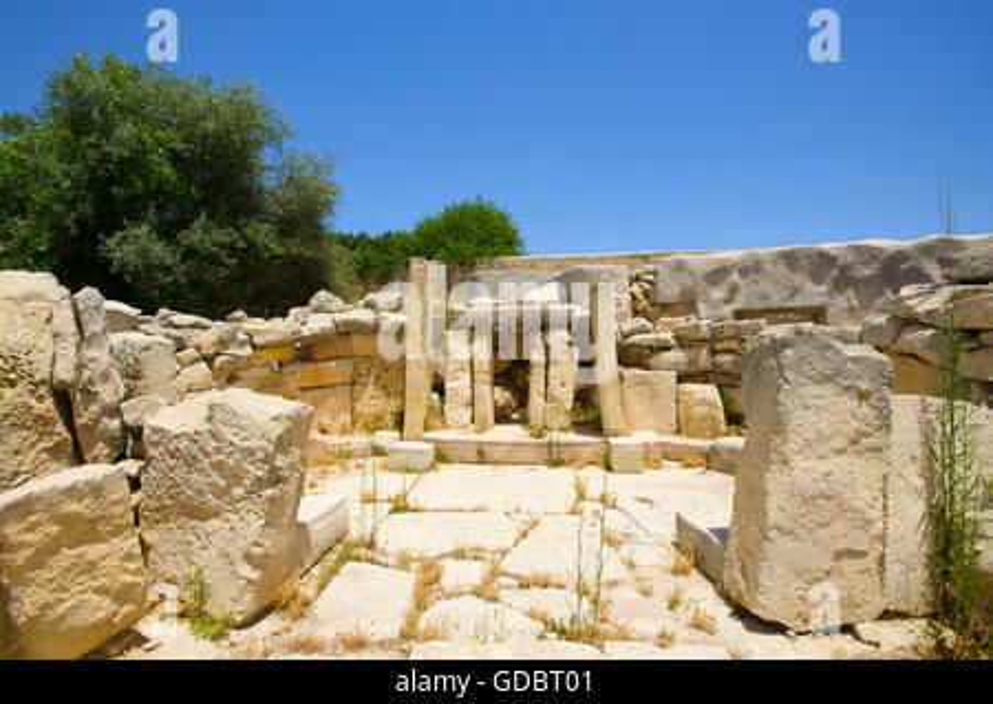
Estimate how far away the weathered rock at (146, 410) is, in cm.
248.0
